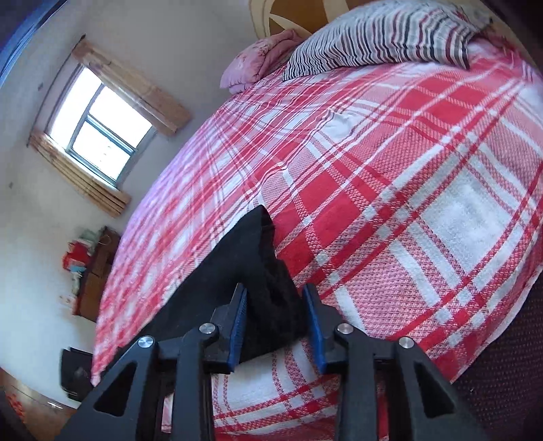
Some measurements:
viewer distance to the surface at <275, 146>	32.4cm
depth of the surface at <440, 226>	7.8cm
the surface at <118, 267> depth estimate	91.4cm
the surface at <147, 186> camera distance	219.9cm
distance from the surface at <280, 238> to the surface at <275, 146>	21.8cm
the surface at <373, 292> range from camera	8.8cm
